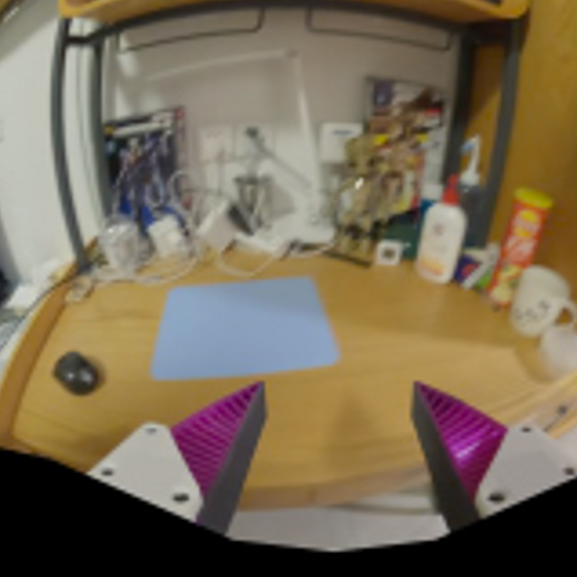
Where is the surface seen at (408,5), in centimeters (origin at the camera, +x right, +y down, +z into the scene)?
(20.0, -52.6, 37.7)

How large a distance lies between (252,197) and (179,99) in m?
0.271

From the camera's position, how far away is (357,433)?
0.317m

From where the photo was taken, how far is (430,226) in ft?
1.637

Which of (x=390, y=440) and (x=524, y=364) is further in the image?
(x=524, y=364)

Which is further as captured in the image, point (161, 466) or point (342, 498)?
point (342, 498)

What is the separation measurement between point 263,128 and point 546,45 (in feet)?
1.933

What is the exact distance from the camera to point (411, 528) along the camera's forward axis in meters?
0.624

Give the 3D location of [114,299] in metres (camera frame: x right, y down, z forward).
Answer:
(-0.313, 0.025, 0.504)

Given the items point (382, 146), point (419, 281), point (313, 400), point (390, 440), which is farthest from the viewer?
point (382, 146)

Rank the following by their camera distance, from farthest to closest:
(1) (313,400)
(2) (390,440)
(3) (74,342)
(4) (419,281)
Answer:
(4) (419,281)
(3) (74,342)
(1) (313,400)
(2) (390,440)

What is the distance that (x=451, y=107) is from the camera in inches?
21.75

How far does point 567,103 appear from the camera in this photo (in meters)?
0.277

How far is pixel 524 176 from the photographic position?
0.434 m

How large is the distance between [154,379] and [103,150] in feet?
1.588

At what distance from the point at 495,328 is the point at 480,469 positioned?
440 mm

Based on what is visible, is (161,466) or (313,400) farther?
(313,400)

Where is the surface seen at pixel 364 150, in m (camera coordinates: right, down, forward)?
(0.147, -0.276, 0.582)

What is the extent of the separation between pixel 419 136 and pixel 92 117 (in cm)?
70.2

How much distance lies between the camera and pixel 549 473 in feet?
0.181

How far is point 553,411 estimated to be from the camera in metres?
0.330

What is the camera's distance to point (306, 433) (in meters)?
0.322

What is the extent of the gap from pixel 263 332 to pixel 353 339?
0.127 meters
